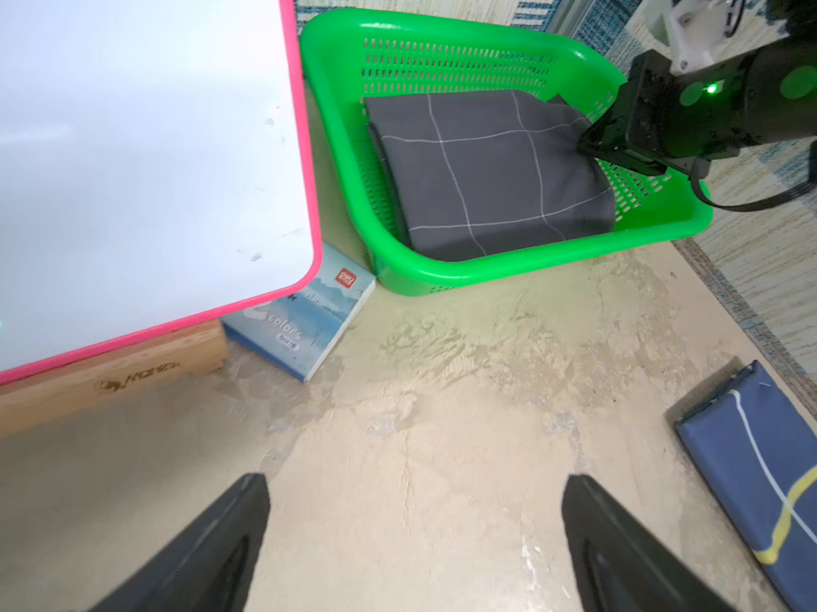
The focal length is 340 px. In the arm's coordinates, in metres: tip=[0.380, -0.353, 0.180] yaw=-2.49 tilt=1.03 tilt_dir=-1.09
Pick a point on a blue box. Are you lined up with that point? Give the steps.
Blue box: at (306, 324)
Where the gripper would land, going straight down: (352, 506)
Gap right in the image ≈ -0.047 m
Gap up in the image ≈ 0.107 m
Image right, in the arm's axes = (cos(yaw), sin(yaw)) = (cos(-2.49), sin(-2.49)) = (-0.795, -0.606)
Image up, in the arm's axes = (-sin(yaw), cos(yaw)) = (0.606, -0.795)
Move = gap right × image right + gap up × image up = -0.047 × (-0.795, -0.606) + 0.107 × (0.606, -0.795) = (0.102, -0.057) m
Target = tip + move = (0.380, -0.353) + (0.102, -0.057) = (0.482, -0.410) m
Distance to move = √(0.102² + (-0.057)²) = 0.117 m
Lined up (within 0.02 m)? 0.117 ≥ 0.02, so no
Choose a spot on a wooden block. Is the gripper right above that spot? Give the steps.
Wooden block: at (105, 366)
Where the gripper would land, going straight down: (352, 506)
Gap right in the image ≈ -0.134 m
Gap up in the image ≈ 0.053 m
Image right, in the arm's axes = (cos(yaw), sin(yaw)) = (cos(-2.49), sin(-2.49)) = (-0.795, -0.606)
Image up, in the arm's axes = (-sin(yaw), cos(yaw)) = (0.606, -0.795)
Move = gap right × image right + gap up × image up = -0.134 × (-0.795, -0.606) + 0.053 × (0.606, -0.795) = (0.139, 0.039) m
Target = tip + move = (0.380, -0.353) + (0.139, 0.039) = (0.519, -0.314) m
Distance to move = √(0.139² + 0.039²) = 0.144 m
Lined up (within 0.02 m)? 0.144 ≥ 0.02, so no
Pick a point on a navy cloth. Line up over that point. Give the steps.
Navy cloth: at (803, 504)
Where the gripper would land, going straight down: (352, 506)
Gap right in the image ≈ 0.420 m
Gap up in the image ≈ 0.004 m
Image right, in the arm's axes = (cos(yaw), sin(yaw)) = (cos(-2.49), sin(-2.49)) = (-0.795, -0.606)
Image up, in the arm's axes = (-sin(yaw), cos(yaw)) = (0.606, -0.795)
Move = gap right × image right + gap up × image up = 0.420 × (-0.795, -0.606) + 0.004 × (0.606, -0.795) = (-0.331, -0.258) m
Target = tip + move = (0.380, -0.353) + (-0.331, -0.258) = (0.049, -0.611) m
Distance to move = √((-0.331)² + (-0.258)²) = 0.420 m
Lined up before the move (within 0.02 m)? 0.420 ≥ 0.02, so no
